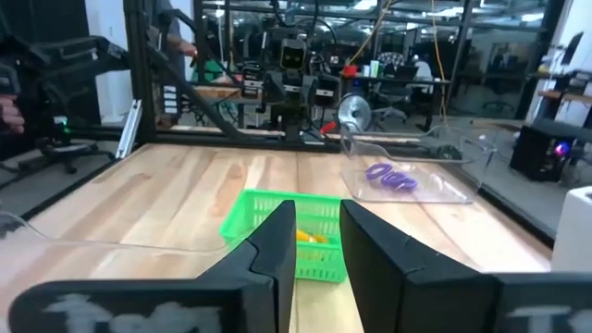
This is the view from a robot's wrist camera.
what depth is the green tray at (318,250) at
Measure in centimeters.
Approx. 30.6 cm.
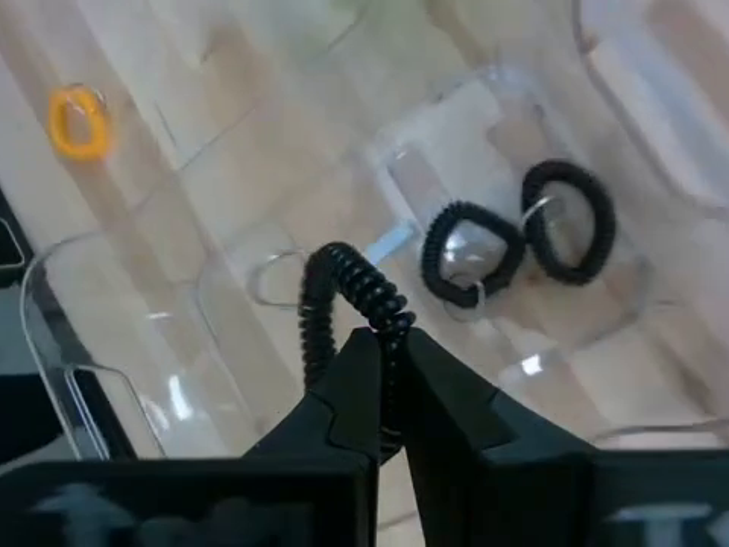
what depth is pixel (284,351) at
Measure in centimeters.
Approx. 29.2 cm.
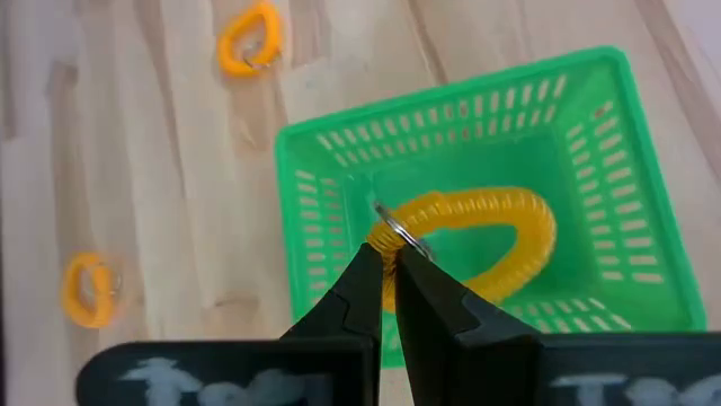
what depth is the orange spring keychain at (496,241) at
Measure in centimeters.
Approx. 19.6 cm.
